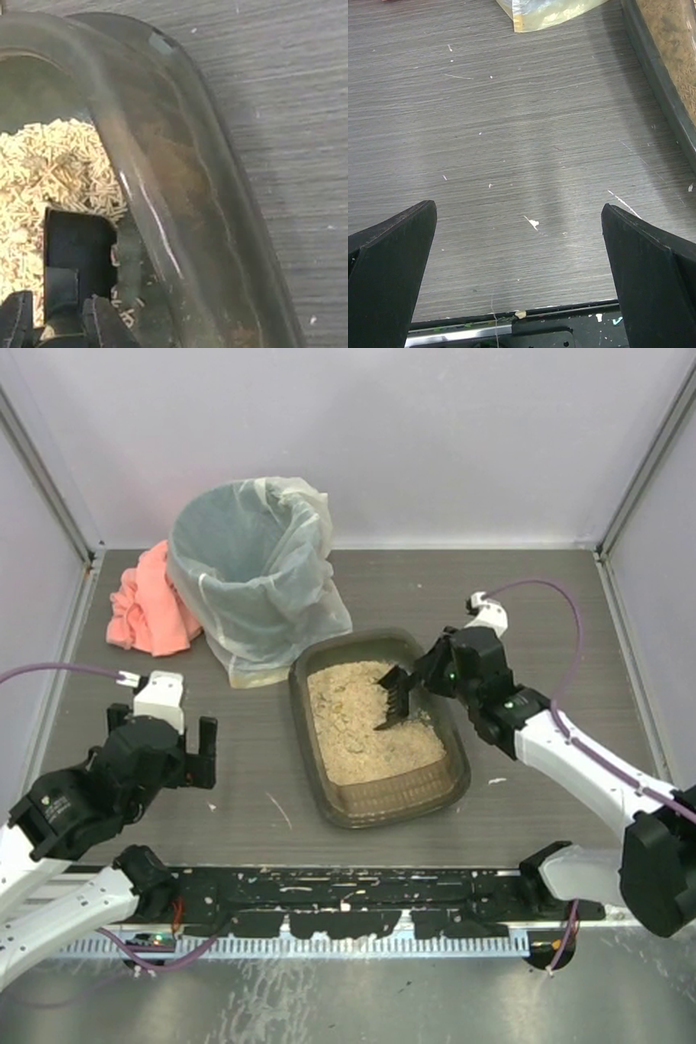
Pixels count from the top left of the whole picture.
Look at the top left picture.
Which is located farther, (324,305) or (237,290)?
(324,305)

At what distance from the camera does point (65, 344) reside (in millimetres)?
106

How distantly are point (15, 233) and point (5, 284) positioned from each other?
1.08 inches

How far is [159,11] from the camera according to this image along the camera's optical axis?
322 mm

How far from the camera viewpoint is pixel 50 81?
28.1 cm

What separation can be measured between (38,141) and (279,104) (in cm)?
12.5

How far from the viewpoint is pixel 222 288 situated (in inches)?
7.75

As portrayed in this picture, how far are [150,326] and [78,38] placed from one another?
14.3 cm

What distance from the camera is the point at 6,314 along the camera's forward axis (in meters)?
0.120

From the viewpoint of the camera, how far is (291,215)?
0.922 ft

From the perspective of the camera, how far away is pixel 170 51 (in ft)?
0.796

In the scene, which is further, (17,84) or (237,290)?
(17,84)

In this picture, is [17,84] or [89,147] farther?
[89,147]

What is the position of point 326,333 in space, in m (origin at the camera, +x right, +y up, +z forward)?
(0.066, -0.070, 0.266)

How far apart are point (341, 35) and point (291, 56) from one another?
0.88 inches

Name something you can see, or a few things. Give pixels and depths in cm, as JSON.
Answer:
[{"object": "scoop", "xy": [78, 248], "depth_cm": 20.8}]

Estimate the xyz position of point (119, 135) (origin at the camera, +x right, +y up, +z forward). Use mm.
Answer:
(-18, 12, 192)

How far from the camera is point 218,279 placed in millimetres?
196
